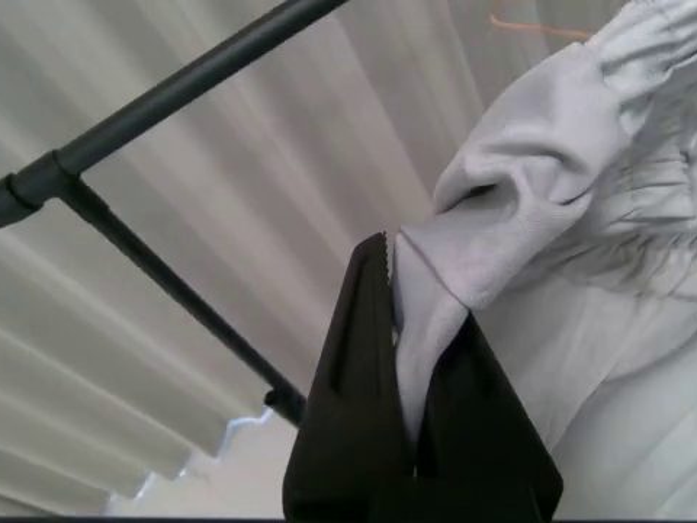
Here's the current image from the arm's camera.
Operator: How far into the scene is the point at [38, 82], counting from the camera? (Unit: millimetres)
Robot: 836 millimetres
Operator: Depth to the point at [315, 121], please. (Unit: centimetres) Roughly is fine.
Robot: 104 centimetres
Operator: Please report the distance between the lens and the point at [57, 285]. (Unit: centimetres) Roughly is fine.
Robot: 110 centimetres
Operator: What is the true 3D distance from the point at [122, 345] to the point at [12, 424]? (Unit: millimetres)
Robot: 375 millimetres
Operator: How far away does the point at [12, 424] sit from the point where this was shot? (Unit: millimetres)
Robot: 1266 millimetres
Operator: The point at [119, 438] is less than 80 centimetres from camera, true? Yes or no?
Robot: no
